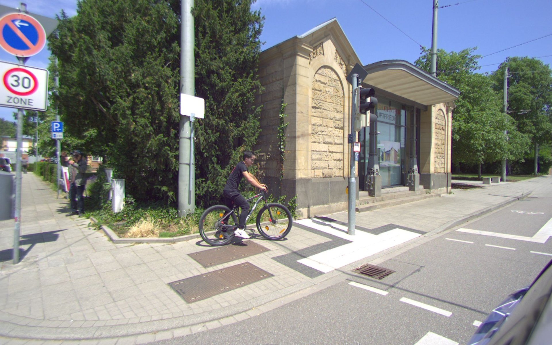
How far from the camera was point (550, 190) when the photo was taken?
16.9 m

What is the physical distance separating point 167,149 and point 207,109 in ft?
5.17

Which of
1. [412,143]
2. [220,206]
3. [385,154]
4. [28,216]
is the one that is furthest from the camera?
[412,143]

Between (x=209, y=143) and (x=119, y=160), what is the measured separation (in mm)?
2053

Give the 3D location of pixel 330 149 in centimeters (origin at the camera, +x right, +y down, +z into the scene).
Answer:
(169, -55, 834)

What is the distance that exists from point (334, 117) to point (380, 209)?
10.5 ft

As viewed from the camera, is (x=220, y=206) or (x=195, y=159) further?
(x=195, y=159)

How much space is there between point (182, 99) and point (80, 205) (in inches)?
147

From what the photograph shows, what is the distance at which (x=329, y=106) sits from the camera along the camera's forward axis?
8.31 metres

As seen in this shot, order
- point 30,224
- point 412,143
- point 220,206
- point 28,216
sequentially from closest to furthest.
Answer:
point 220,206, point 30,224, point 28,216, point 412,143

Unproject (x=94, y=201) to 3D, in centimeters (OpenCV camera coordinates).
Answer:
(-490, 86, 785)

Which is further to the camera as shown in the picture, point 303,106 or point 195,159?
point 303,106

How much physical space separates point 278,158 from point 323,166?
1.37 meters

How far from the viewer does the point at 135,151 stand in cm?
656

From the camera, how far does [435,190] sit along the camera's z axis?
44.2 ft

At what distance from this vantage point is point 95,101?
24.2 feet

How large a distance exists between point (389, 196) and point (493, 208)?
3.74 m

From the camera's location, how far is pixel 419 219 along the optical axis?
25.8 ft

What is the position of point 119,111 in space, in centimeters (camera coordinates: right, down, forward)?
(-314, -113, 586)

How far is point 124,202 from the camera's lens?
6.44 meters

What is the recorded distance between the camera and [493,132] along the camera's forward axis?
16.8 metres

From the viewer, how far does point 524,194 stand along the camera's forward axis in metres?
14.7

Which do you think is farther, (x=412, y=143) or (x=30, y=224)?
(x=412, y=143)
